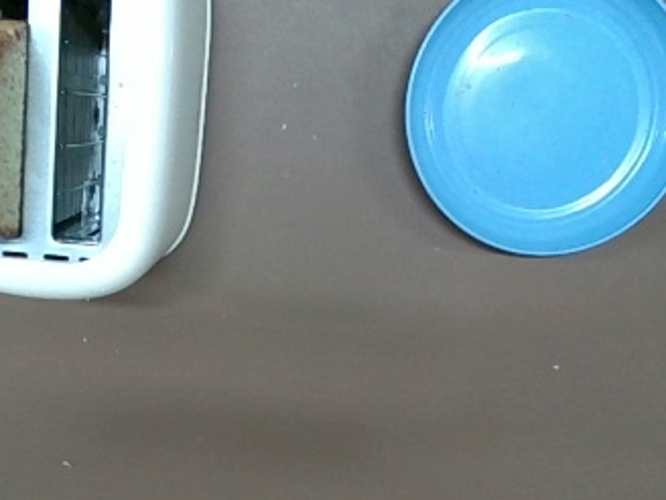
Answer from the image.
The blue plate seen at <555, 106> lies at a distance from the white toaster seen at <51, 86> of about 34.2 cm.
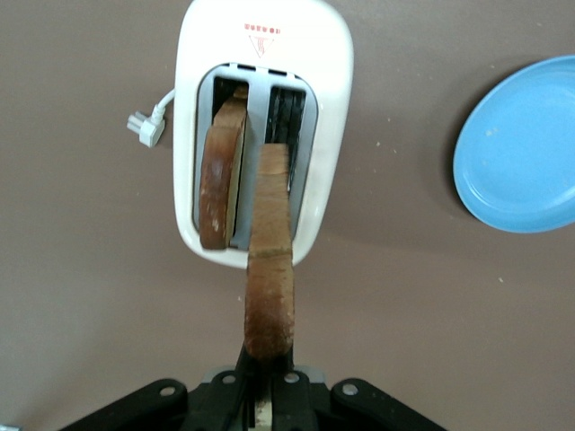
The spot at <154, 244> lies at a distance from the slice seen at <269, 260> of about 41.5 cm.
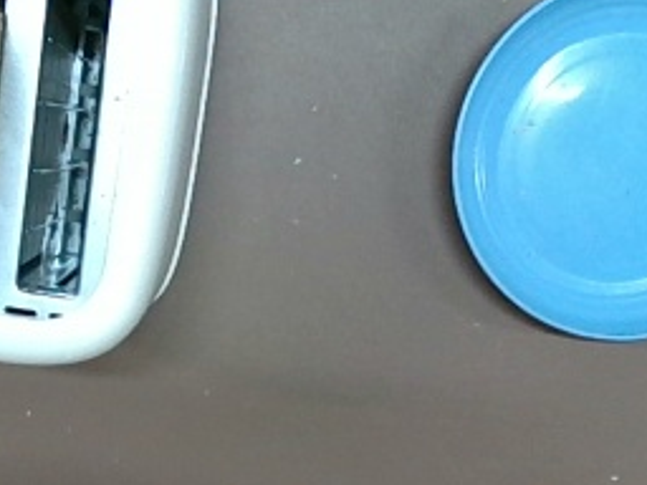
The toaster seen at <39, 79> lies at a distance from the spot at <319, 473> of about 29.8 cm.
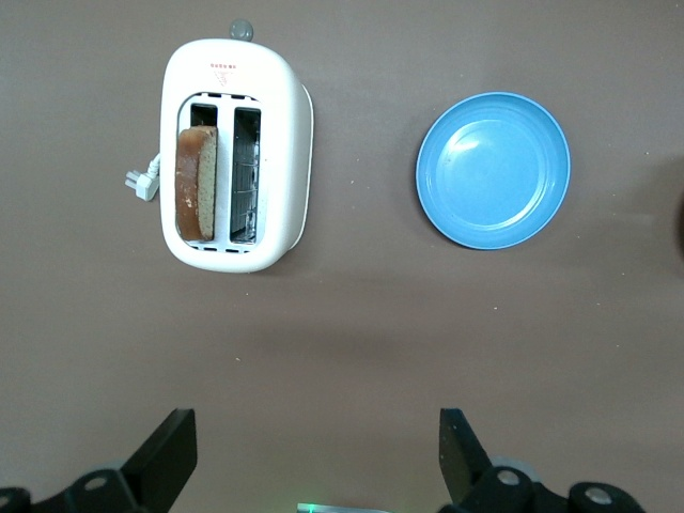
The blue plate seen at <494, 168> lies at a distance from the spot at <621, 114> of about 17.9 cm.
